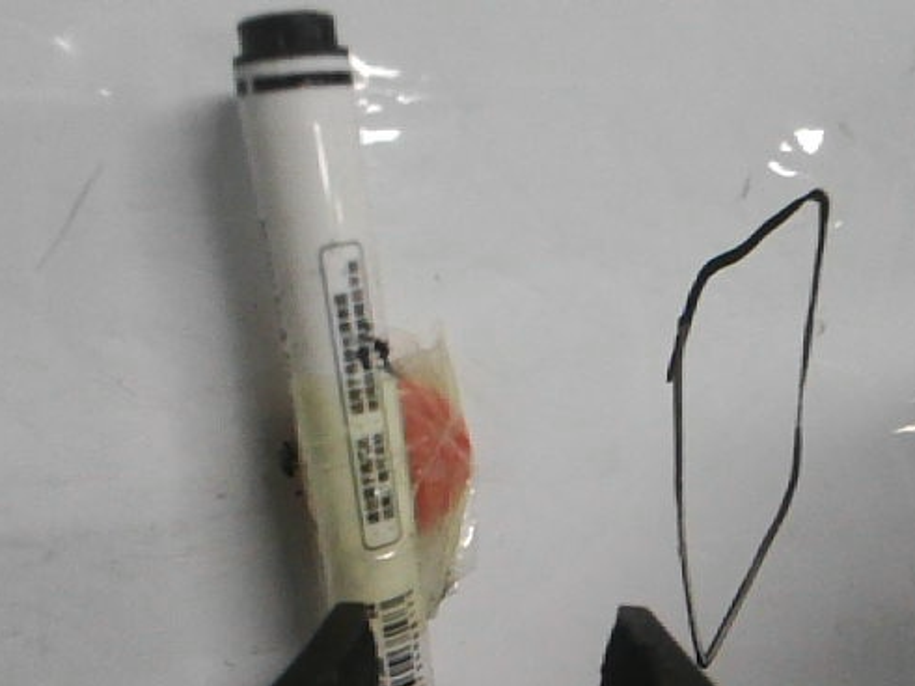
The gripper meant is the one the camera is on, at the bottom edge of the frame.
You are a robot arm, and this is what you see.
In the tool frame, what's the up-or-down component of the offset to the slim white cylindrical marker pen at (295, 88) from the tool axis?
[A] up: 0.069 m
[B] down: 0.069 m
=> A
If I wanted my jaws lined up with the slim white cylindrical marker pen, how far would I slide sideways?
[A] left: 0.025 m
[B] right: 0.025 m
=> A
